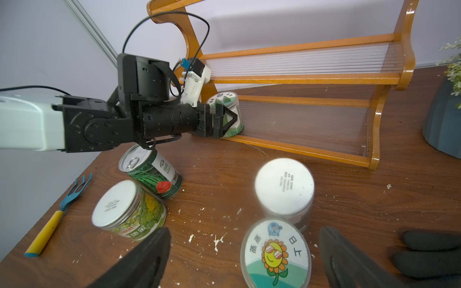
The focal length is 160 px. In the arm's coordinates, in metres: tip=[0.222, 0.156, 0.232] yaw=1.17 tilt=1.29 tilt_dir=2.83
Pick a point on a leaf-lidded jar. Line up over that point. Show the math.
Leaf-lidded jar: at (223, 98)
Spot straight below the gripper: (271, 280)
Offset right in the image ≈ -0.069 m
Offset up in the image ≈ 0.349 m
Image right, in the arm's axes = (cos(yaw), sin(yaw)) = (cos(1.17), sin(1.17)) = (0.390, 0.921)
Image up, in the arm's axes = (-sin(yaw), cos(yaw)) = (-0.921, 0.390)
Move = offset right · image right + offset up · image up = -0.069 · (0.390, 0.921) + 0.349 · (-0.921, 0.390) = (-0.348, 0.073) m
Goal = tip + move = (0.222, 0.156) + (-0.348, 0.073) = (-0.126, 0.229) m
Length of the move = √((-0.348)² + 0.073²) = 0.356 m
Lined up before the move (within 0.02 m)? 0.356 ≥ 0.02, so no
